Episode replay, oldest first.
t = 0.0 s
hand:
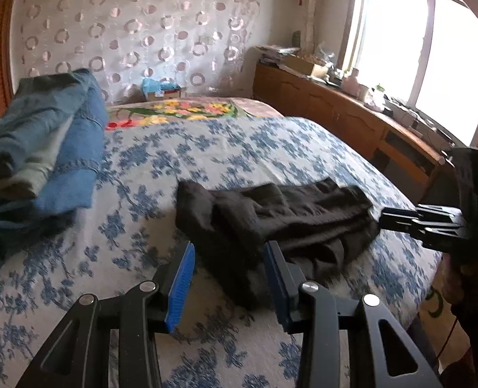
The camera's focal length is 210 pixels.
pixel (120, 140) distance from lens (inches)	12.4
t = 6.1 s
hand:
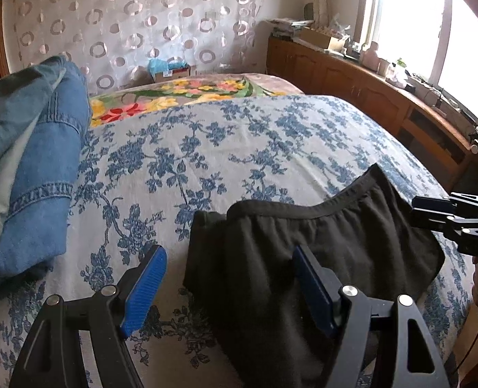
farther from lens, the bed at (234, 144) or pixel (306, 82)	pixel (306, 82)
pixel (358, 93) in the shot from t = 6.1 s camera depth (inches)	46.1
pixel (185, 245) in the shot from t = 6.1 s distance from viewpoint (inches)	6.0
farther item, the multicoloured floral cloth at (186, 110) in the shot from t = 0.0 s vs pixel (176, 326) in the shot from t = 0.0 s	multicoloured floral cloth at (186, 110) in the shot from t = 0.0 s
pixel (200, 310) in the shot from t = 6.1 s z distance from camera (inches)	4.8
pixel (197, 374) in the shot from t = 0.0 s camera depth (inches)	4.2
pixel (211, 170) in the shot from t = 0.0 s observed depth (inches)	11.3
